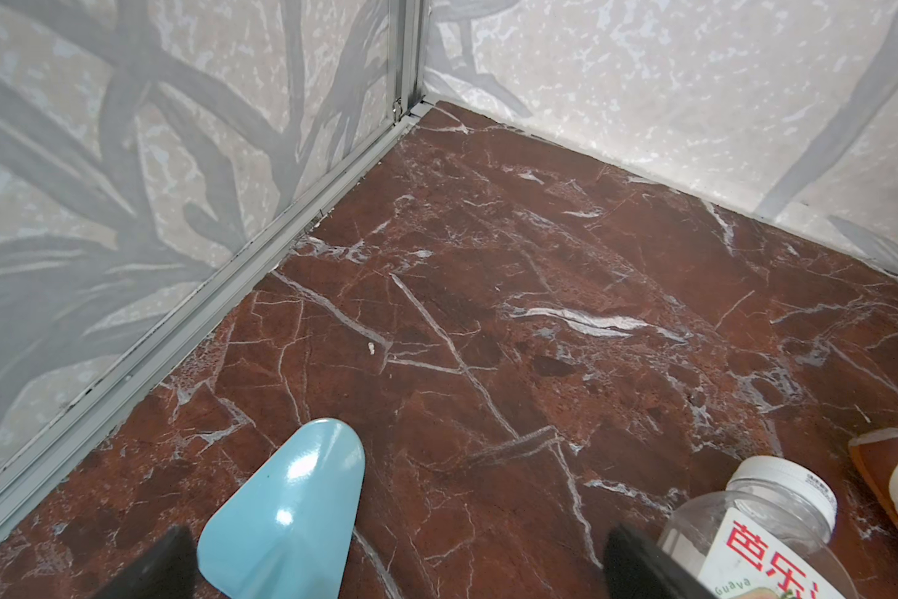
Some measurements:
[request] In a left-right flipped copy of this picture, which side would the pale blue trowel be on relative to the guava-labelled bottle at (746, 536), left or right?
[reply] Right
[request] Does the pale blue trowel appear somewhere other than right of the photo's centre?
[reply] Yes
